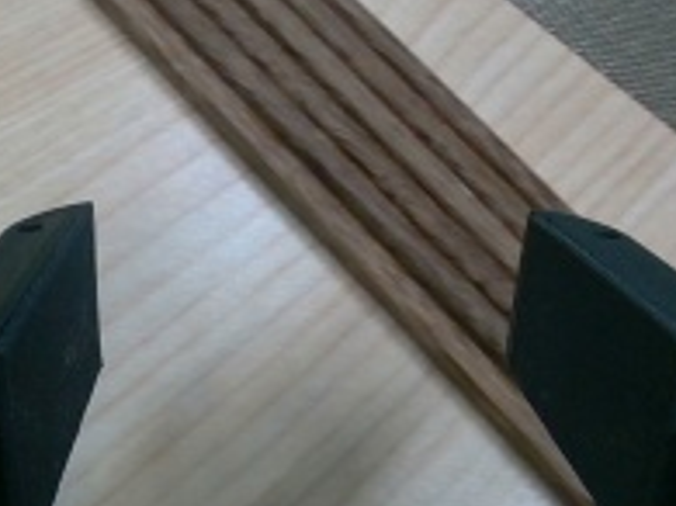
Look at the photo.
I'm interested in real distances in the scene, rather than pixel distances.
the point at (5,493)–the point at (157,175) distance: 8.5 cm
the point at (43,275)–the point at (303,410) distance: 6.3 cm
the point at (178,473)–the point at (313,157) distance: 6.5 cm
